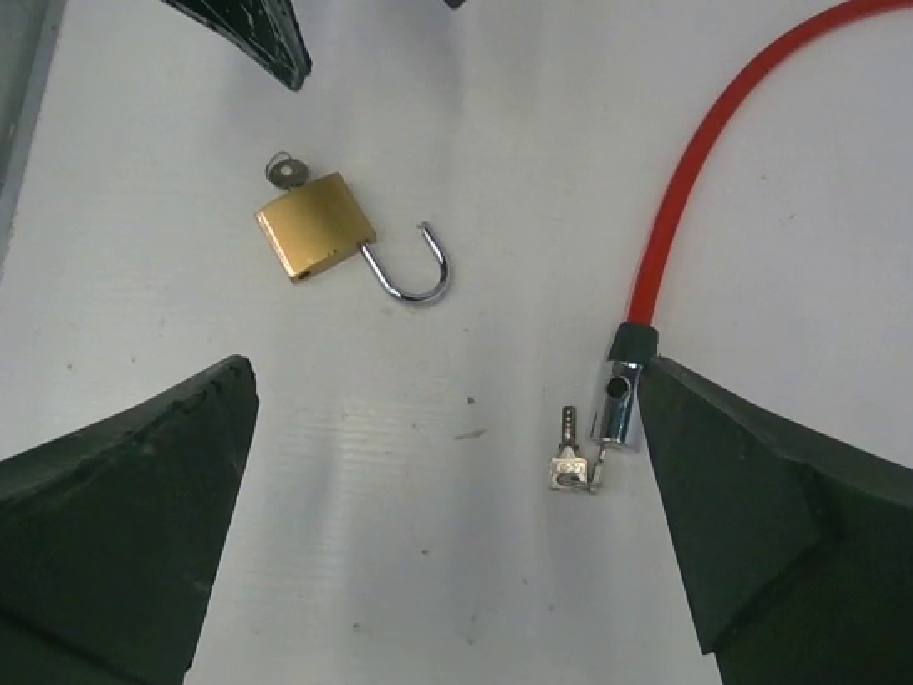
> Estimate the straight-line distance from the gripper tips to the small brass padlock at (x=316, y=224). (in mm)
188
